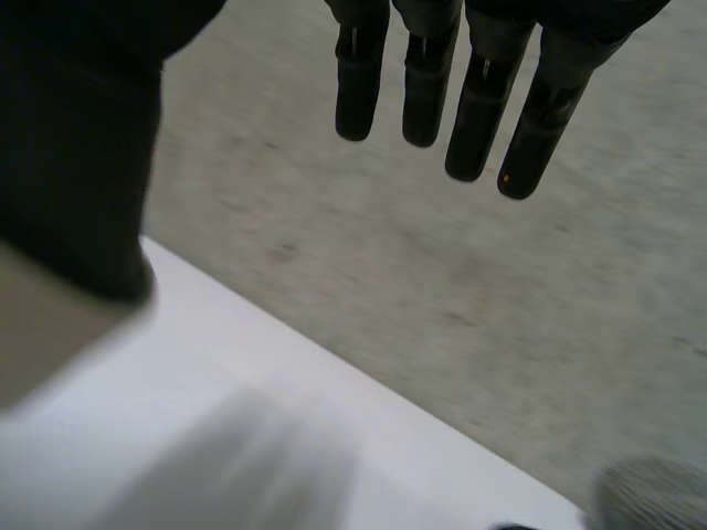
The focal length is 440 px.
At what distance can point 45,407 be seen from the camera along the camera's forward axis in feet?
0.65

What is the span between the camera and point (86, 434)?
0.653ft

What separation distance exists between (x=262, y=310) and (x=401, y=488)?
25.5cm

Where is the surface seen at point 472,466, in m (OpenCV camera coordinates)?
(0.119, 0.199, 0.419)

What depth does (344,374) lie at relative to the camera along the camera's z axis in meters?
0.46

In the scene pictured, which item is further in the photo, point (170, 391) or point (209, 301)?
point (209, 301)

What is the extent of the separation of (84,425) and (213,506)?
0.236 feet

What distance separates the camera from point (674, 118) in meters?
0.44

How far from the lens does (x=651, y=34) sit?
43.3 cm

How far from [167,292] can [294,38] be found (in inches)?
11.77

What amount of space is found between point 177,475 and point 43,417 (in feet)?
0.21

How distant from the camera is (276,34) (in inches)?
18.50

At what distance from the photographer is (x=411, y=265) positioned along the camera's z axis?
1.560 ft

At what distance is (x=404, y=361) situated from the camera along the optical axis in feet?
1.59

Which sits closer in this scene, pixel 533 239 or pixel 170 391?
pixel 170 391

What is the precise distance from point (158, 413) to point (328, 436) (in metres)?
0.13

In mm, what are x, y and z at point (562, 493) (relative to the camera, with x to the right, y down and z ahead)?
(237, 258, 480)

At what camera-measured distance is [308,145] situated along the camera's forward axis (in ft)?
1.56

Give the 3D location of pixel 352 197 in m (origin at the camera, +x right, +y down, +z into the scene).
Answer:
(0.004, -0.070, 0.476)

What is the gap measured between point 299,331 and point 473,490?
235 millimetres
